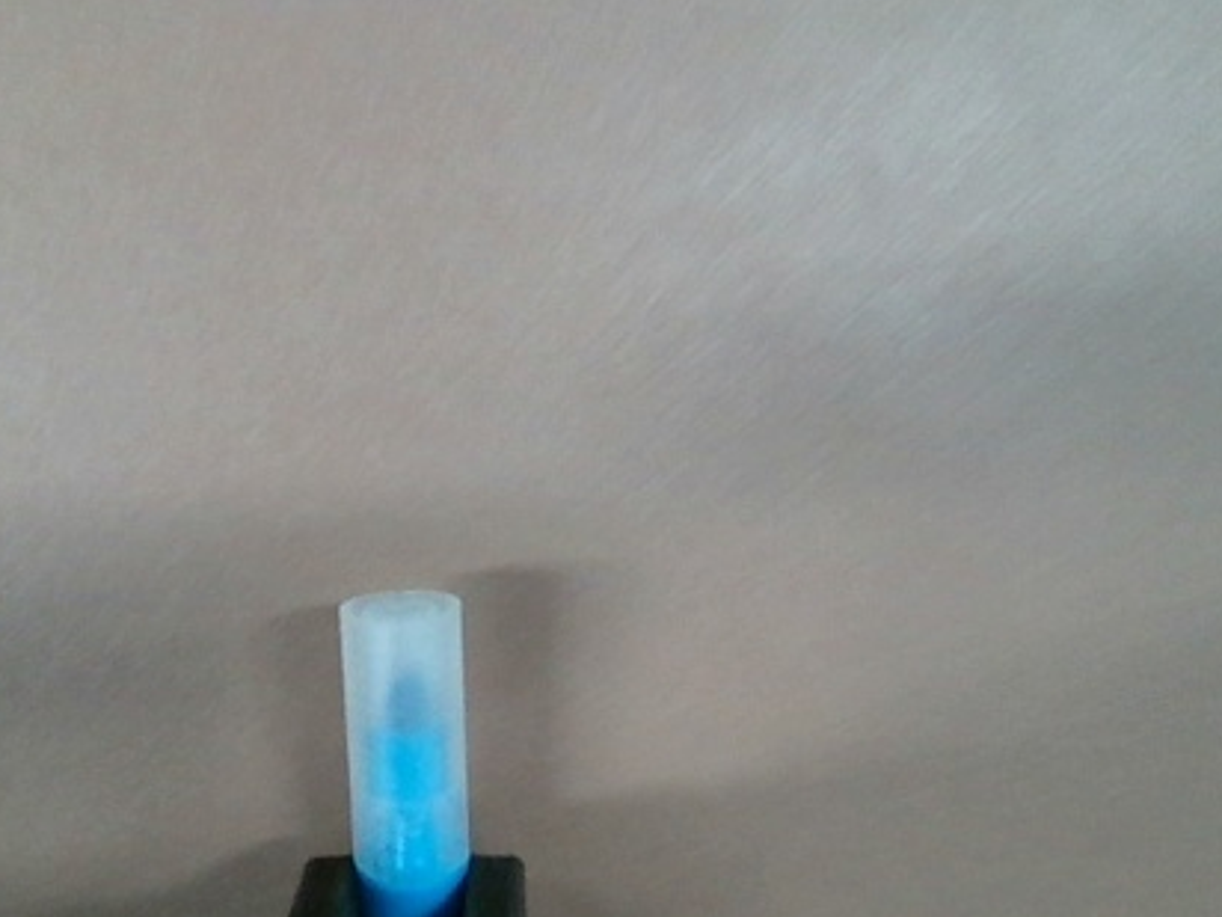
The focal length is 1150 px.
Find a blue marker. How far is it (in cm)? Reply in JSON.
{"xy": [398, 633], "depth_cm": 14.2}
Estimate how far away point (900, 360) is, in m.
0.166
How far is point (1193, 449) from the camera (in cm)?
16.7
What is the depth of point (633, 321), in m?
0.166
